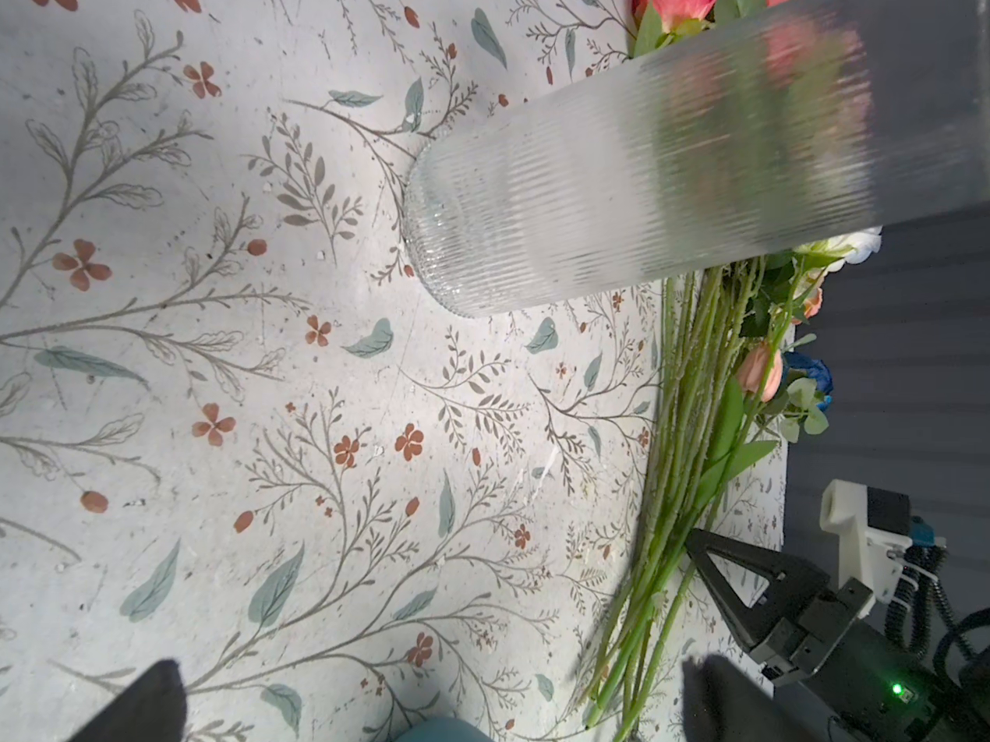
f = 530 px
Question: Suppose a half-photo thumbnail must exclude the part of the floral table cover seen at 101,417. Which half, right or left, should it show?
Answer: right

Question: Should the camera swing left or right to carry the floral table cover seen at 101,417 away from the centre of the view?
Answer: right

